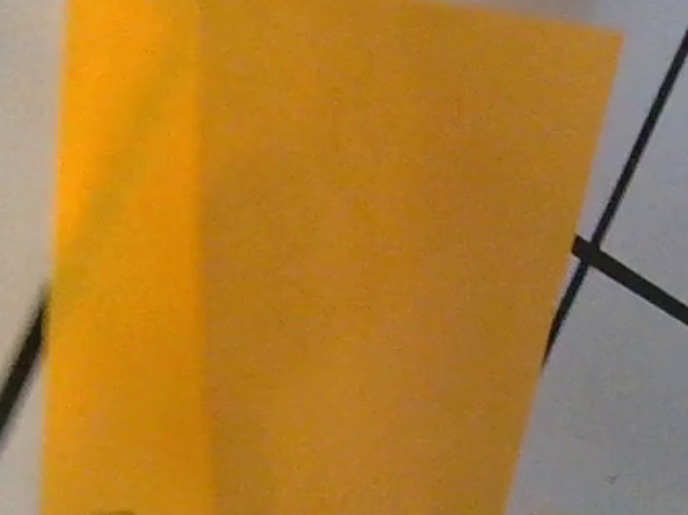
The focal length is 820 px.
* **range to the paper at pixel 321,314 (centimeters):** 13.2
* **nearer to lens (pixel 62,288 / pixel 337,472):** pixel 62,288
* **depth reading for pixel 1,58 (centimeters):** 9.9
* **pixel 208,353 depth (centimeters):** 12.1
